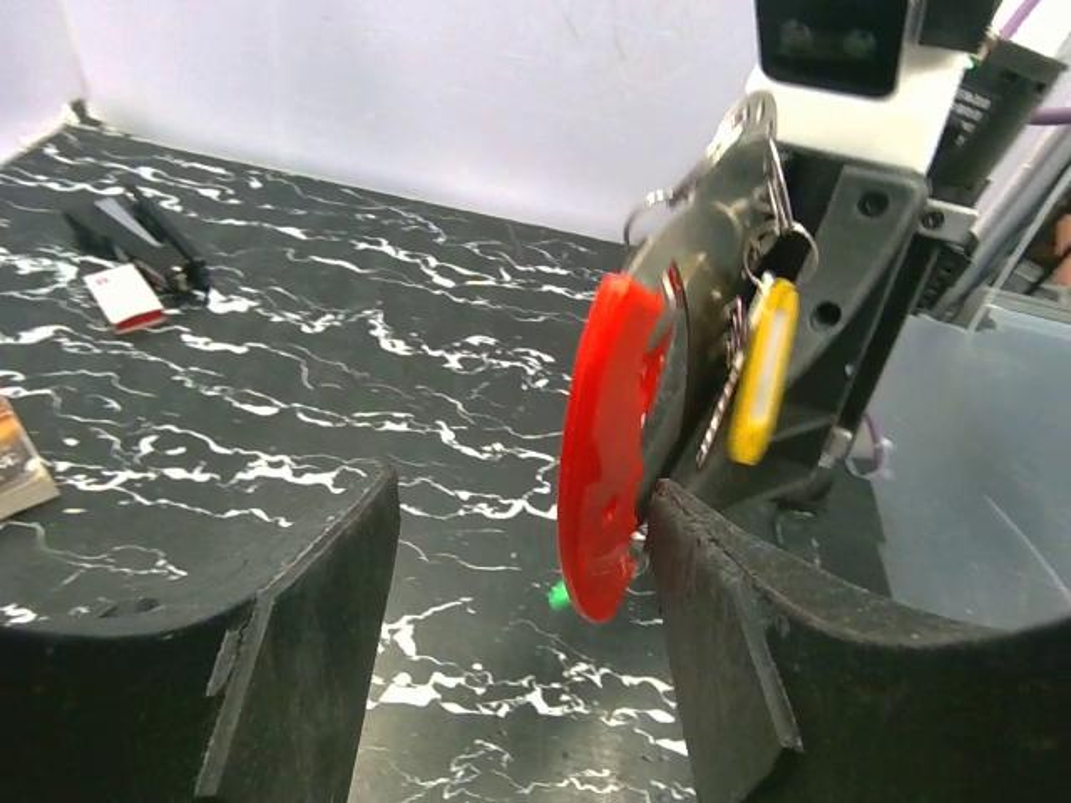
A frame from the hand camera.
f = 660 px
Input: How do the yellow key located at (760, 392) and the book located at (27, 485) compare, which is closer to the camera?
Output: Pretty sure it's the yellow key.
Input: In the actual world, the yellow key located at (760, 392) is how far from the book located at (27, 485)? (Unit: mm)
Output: Best guess: 427 mm.
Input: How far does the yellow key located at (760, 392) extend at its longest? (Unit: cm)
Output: 4.9 cm, roughly.
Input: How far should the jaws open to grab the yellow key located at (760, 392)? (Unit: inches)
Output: Just about 0.4 in.
